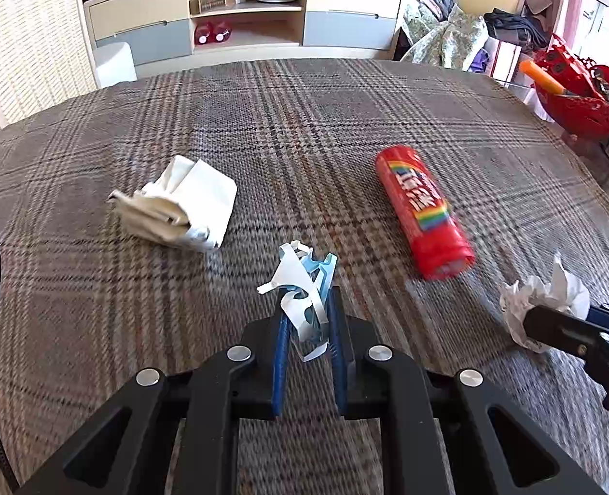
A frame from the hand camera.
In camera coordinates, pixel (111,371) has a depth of 4.6 in.
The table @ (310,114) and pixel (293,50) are 46.4 in apart.
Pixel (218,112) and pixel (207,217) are 5.7 in apart.
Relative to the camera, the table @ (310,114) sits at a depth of 9.6 in.
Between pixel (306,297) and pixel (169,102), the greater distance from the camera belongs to pixel (169,102).
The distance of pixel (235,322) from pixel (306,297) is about 1.9 in.
